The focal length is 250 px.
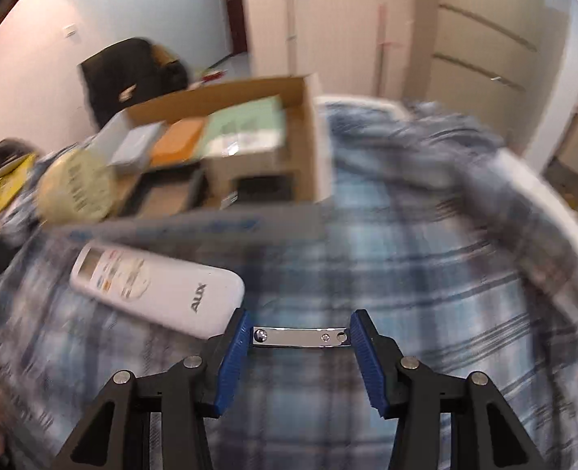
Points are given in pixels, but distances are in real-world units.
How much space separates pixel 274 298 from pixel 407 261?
0.086 m

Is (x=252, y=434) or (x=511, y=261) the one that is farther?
(x=511, y=261)

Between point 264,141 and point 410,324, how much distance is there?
0.136 metres

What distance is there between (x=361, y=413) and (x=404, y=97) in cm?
155.9

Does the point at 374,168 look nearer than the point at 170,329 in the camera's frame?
No

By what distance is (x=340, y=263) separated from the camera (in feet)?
0.483

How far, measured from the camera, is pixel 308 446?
0.285ft

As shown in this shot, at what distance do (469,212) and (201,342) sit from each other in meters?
0.208

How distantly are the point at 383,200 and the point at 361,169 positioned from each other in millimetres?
36

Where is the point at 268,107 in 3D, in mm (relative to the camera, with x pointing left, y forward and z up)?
(20, 211, 119)

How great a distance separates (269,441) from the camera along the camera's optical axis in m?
0.089

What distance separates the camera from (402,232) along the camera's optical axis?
15.8 cm

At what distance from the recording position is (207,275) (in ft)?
0.430

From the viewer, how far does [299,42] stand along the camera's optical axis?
3.720 ft

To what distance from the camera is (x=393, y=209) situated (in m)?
0.171

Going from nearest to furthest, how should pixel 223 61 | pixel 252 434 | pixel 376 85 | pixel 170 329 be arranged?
pixel 252 434 → pixel 170 329 → pixel 376 85 → pixel 223 61

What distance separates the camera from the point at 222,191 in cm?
16.4

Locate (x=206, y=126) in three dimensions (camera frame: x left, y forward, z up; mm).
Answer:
(78, 210, 102)

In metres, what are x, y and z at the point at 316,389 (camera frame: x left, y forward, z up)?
(-0.013, 0.105, -0.076)

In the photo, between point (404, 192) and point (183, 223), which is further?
point (404, 192)

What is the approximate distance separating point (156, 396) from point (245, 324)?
0.174 ft

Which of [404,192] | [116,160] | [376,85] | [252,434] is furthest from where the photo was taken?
[376,85]

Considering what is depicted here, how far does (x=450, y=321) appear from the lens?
0.117m
